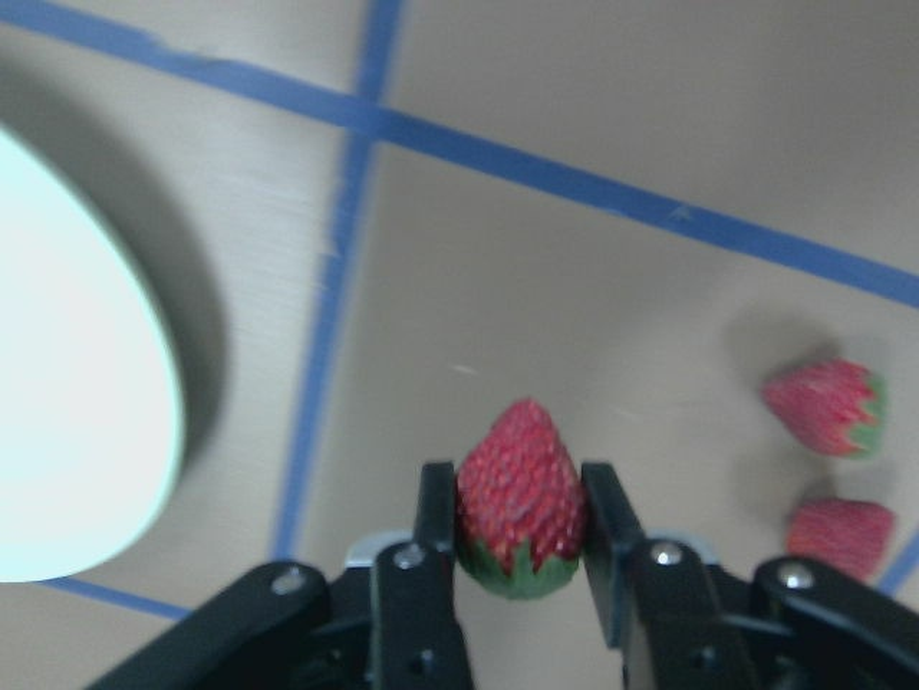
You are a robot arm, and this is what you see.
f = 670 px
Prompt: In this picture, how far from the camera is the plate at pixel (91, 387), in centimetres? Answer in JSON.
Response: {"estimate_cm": 25.7}

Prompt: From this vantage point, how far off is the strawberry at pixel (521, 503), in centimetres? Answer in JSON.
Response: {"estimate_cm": 13.6}

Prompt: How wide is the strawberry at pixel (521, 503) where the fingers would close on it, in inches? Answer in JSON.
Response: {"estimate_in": 1.1}

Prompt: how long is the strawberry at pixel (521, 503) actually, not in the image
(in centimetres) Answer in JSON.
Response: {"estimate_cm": 4.5}

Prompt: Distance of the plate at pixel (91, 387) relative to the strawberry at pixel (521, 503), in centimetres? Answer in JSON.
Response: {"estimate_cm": 19.9}

